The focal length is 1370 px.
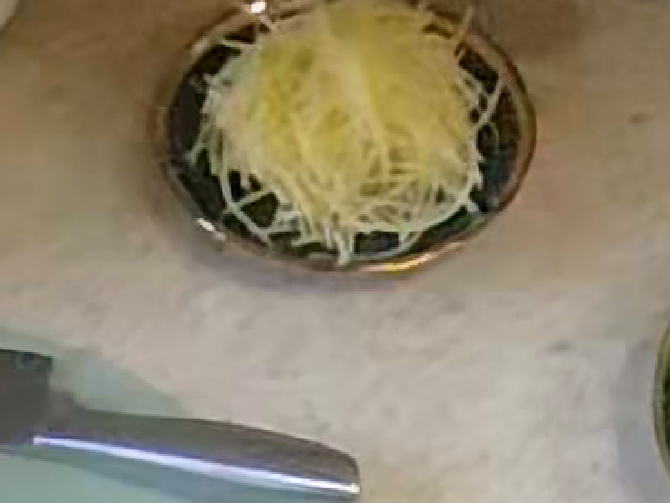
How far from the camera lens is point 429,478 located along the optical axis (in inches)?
21.47

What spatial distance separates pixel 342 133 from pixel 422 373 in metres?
0.111

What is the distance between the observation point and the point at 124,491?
0.525m

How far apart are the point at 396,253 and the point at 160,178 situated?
0.112 m

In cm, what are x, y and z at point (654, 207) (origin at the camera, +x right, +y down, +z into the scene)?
(14.6, -2.0, 62.1)

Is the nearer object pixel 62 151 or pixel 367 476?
pixel 367 476

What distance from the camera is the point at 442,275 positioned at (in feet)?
1.978

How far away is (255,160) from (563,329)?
0.154m

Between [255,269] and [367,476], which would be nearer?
[367,476]

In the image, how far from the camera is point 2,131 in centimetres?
63.8

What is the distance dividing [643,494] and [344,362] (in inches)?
5.33

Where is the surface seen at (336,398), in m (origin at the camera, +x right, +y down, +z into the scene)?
(0.001, 0.061, 0.569)

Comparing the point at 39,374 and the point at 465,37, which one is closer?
the point at 39,374

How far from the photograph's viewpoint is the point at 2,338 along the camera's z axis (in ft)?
1.834

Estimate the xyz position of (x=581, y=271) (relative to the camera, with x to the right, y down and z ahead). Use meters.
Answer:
(0.110, 0.009, 0.607)

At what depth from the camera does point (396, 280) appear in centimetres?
60.3

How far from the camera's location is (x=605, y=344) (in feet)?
1.933

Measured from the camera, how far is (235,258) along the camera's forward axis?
0.604 metres

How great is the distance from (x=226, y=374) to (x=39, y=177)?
131 mm

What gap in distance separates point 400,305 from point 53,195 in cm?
16.2

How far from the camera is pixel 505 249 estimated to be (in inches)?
23.96
